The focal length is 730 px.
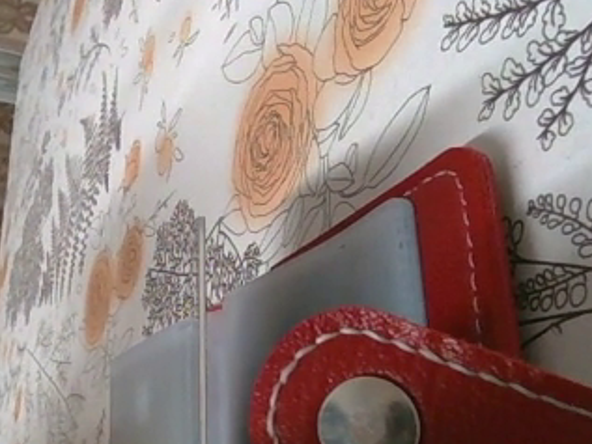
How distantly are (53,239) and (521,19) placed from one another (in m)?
0.338

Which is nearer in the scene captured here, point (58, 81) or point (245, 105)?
point (245, 105)

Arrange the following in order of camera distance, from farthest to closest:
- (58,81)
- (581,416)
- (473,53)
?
(58,81) > (473,53) > (581,416)

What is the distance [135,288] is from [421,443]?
0.186m

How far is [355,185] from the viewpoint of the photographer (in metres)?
0.135

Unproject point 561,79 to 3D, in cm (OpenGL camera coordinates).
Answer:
(3.3, 1.8, -9.8)

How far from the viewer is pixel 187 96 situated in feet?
0.747

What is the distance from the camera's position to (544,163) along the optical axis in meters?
0.098

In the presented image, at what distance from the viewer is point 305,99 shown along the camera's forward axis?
0.158 m

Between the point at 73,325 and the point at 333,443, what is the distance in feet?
0.877

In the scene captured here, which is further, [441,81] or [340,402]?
[441,81]

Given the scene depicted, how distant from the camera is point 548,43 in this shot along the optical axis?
0.331 ft

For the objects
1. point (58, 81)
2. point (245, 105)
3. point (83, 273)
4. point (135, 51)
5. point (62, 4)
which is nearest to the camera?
point (245, 105)

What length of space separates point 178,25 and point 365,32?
0.412ft

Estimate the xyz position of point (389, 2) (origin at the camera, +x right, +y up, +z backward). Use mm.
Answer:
(16, 39, -136)

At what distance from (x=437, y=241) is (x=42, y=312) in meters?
0.342

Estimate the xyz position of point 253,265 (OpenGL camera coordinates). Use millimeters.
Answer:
(-10, -10, -166)

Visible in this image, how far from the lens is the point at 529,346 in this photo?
9.4cm

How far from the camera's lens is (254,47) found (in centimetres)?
18.7

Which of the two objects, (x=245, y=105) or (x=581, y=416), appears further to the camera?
(x=245, y=105)

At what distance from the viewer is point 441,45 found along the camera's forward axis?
120 mm

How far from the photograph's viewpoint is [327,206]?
0.467 ft
